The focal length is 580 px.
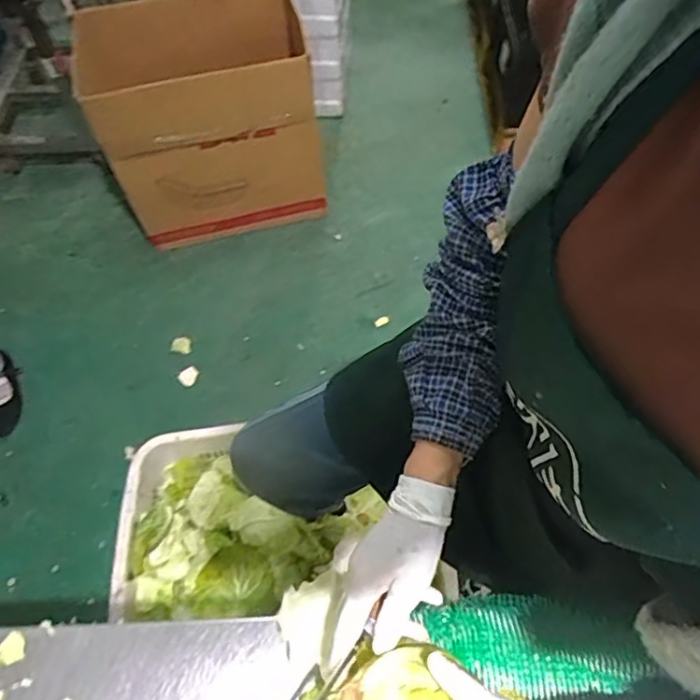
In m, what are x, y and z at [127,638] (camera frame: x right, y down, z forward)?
(-0.203, 0.264, 0.540)

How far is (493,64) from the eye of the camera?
175.9 cm

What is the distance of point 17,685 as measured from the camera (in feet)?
1.715

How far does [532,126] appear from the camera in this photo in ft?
1.313

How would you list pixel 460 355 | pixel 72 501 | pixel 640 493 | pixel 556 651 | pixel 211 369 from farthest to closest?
pixel 211 369 > pixel 72 501 > pixel 556 651 > pixel 460 355 > pixel 640 493

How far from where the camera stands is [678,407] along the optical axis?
22.3cm

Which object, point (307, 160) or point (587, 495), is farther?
point (307, 160)

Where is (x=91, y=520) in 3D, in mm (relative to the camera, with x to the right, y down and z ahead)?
(-626, 412, 1431)

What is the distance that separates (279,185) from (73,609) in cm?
118.6

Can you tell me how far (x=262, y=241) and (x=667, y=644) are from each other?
1635 mm

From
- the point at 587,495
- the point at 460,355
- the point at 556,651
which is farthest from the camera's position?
the point at 556,651

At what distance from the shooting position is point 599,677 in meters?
0.501

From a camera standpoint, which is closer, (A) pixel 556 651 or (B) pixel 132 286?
(A) pixel 556 651

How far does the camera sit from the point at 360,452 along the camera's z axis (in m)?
0.713

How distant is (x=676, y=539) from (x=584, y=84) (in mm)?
196

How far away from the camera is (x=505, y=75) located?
5.529 ft

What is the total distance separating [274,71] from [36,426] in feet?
3.527

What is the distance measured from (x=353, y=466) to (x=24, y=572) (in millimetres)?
1044

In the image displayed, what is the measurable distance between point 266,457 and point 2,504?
1045 millimetres

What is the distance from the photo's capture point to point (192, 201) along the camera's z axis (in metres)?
1.663

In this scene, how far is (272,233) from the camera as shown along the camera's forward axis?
180.3 cm

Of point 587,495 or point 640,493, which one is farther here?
point 587,495

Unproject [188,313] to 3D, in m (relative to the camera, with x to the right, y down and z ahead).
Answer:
(-0.470, -0.106, 1.710)
